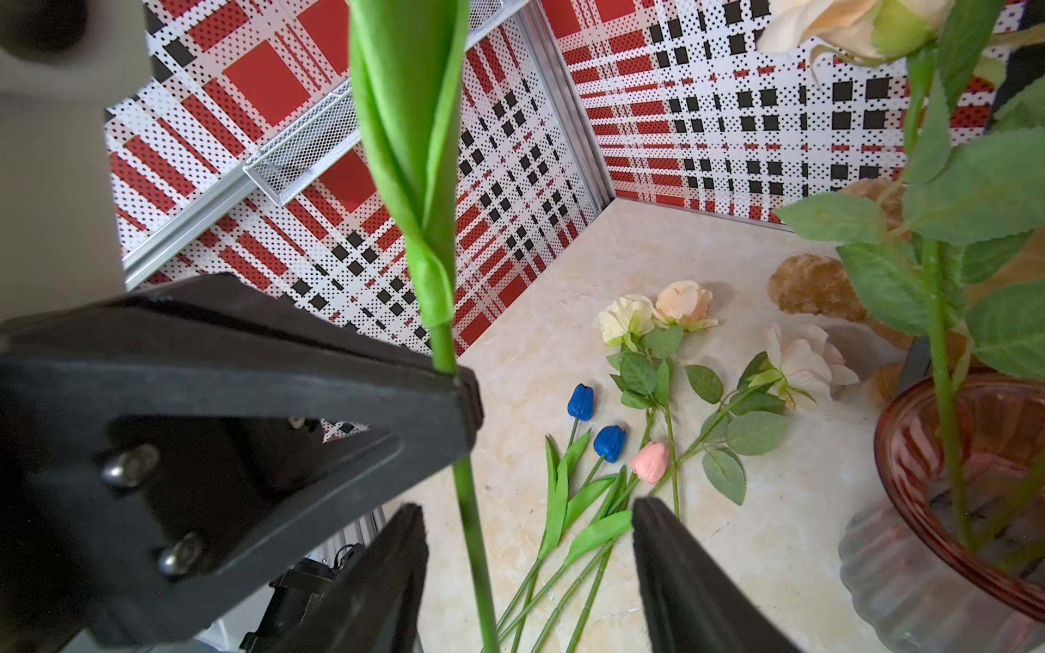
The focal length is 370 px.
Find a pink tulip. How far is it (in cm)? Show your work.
Pixel: (651, 459)
Edges: (638, 477), (667, 447)
Apparent size = √((667 − 638)² + (477 − 447)²) = 42 px
Physical size ≈ 4.4 cm
Depth = focal length × physical size ÷ apparent size = 370 × 4.4 ÷ 42 = 38.8 cm
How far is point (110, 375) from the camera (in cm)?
6.5
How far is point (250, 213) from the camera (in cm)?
52.0
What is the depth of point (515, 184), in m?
0.74
